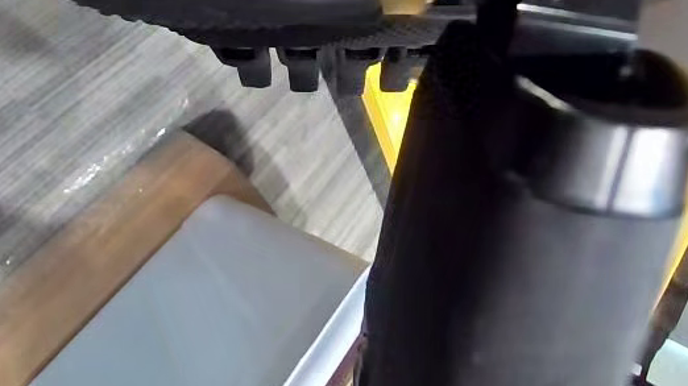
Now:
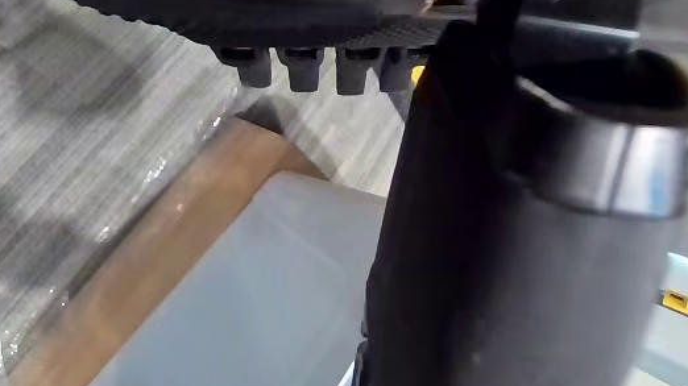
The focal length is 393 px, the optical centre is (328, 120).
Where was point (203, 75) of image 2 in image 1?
[153, 83]
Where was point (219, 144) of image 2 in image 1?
[159, 156]
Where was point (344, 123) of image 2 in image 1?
[296, 145]
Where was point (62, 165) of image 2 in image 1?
out of view
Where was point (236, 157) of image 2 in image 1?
[176, 173]
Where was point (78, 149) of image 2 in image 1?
[1, 147]
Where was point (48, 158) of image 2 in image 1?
out of view
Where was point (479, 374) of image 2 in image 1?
on the gripper
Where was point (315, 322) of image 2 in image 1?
[229, 363]
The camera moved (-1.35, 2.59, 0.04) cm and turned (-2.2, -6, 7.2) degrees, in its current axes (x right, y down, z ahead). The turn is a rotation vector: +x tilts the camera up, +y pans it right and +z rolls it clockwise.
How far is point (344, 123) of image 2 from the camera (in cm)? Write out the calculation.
In image 1: (296, 145)
Lens distortion: small
Corrected for the turn = (296, 145) rotated by (2.2, 6, -7.2) degrees = (340, 131)
Parallax in y = 131 - 123 = 8 px, too small to triangulate
Depth by eye: about 103.5 cm
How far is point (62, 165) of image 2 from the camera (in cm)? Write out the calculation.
In image 1: out of view, so can't triangulate
Depth by eye: about 61.2 cm
